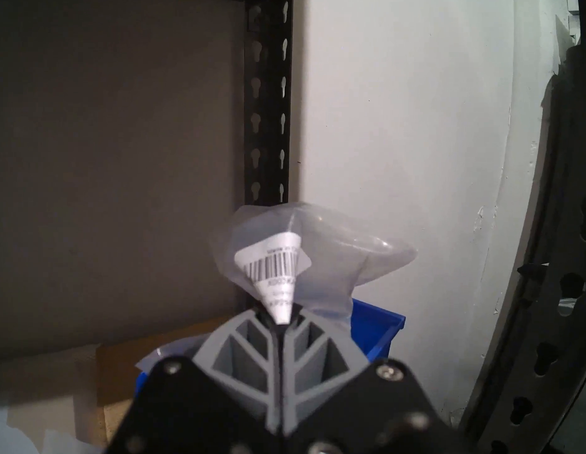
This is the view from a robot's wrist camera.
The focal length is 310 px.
> What is the direct line distance between the bag at <311, 259> and point <410, 207> in mm? No need to be exact. Return JSON.
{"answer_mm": 472}
> What is the direct line distance between point <509, 332> and point <394, 177> in mm? No need to be exact. Return JSON.
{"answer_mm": 597}
> What is the direct line distance between point <385, 151> and point <77, 232> in mm? No need to be exact. Return JSON.
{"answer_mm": 430}
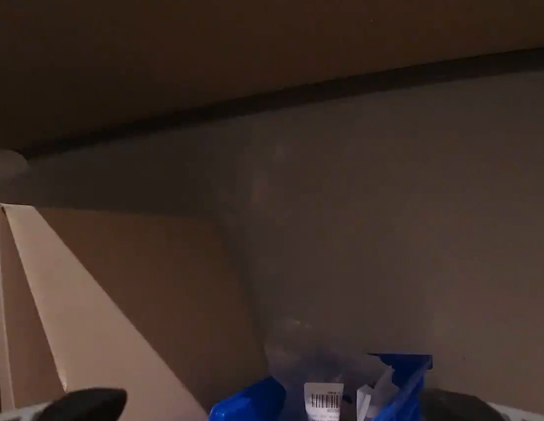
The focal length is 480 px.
> What is the direct line distance between point <509, 390> and point <37, 382> in mm? No need to be exact. Return JSON.
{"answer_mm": 384}
> What is the direct line distance between point <111, 243> and point <310, 251> in mm? No need to be exact. Return JSON.
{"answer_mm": 213}
> What is the direct line distance between point <247, 201> and point <425, 287> in mm? No need to be exact. Return JSON.
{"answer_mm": 196}
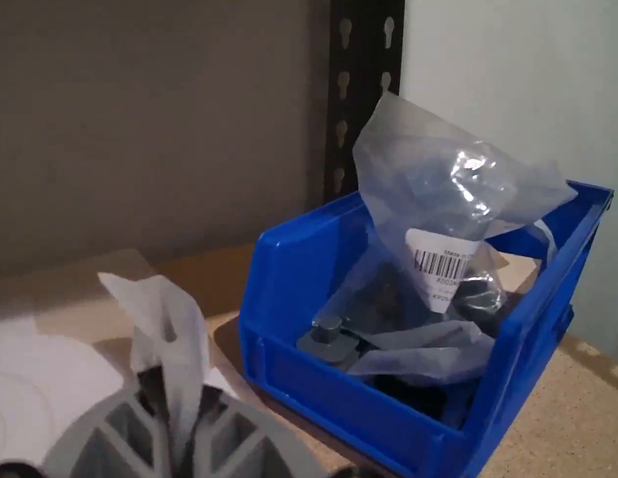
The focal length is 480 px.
> What is the direct line distance between point <438, 73> and point <301, 101> in mm? No need to be exact. Return JSON.
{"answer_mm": 148}
> What is the direct line distance between point <78, 12> and point <261, 113> in mm? No need to be exact. Return JSON.
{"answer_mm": 150}
> What is the direct line distance between point <305, 228> and point <288, 274> in mm? No need to be exact. Return JSON.
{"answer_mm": 22}
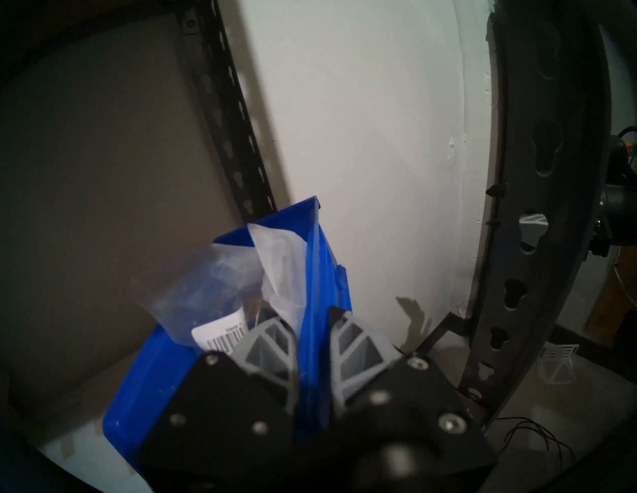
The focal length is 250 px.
> What is the direct line distance between point <203, 32> and point <129, 203> in mm? No need to be exact. Return JSON.
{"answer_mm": 202}
> What is the direct line distance between point <303, 46> and point <223, 65> in mm? No need to be exact. Return JSON.
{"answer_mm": 144}
> What is the direct line distance between point <426, 209> and point <313, 260> in mm? No need to be exact. Return JSON.
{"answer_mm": 597}
